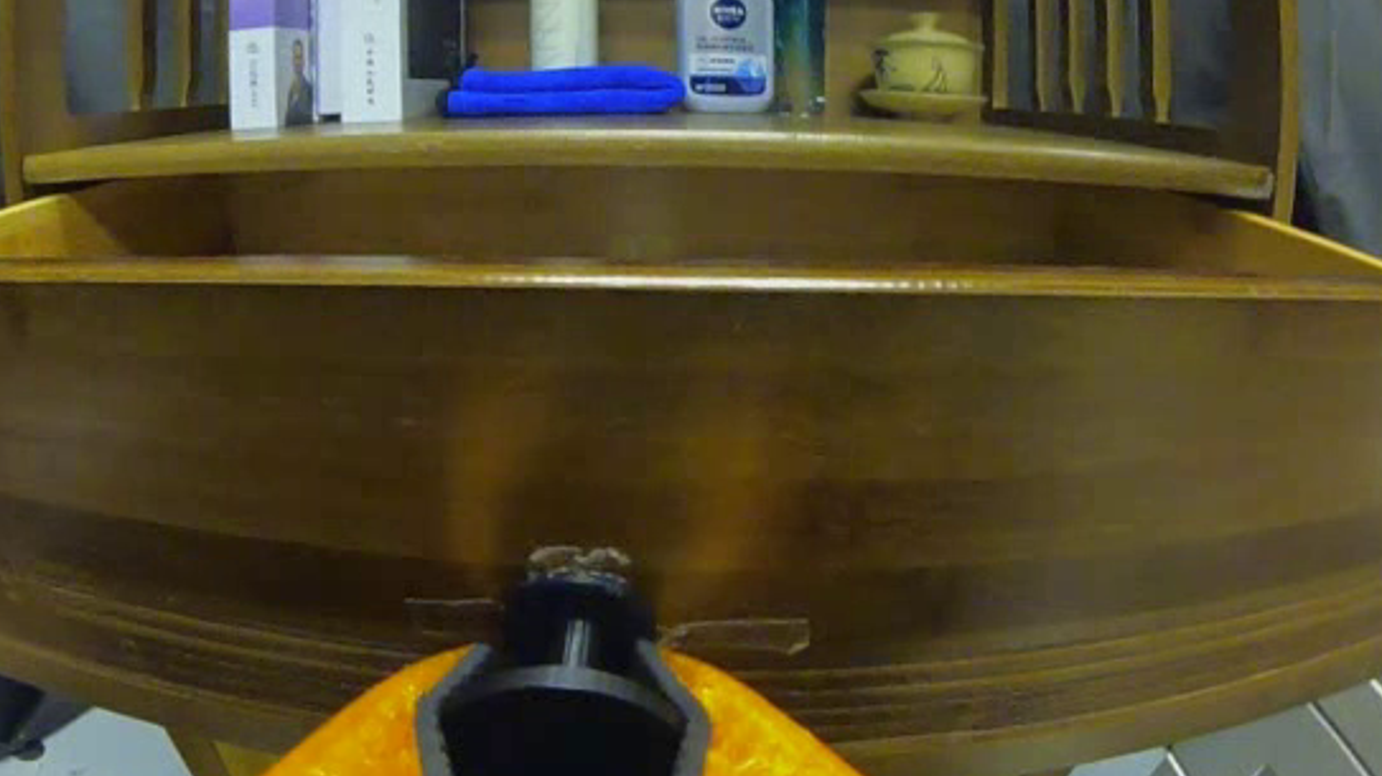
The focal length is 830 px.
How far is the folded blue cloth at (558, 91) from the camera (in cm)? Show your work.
Real size ≈ 13.3 cm
Edge pixels: (446, 94), (682, 89)
Size in pixels = sqrt((682 - 446)^2 + (94 - 89)^2) = 236 px
Distance from the camera = focal length * real size / size in pixels = 830 * 13.3 / 236 = 46.8 cm
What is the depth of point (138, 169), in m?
0.302
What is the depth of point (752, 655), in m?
0.157
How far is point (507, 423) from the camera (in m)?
0.143
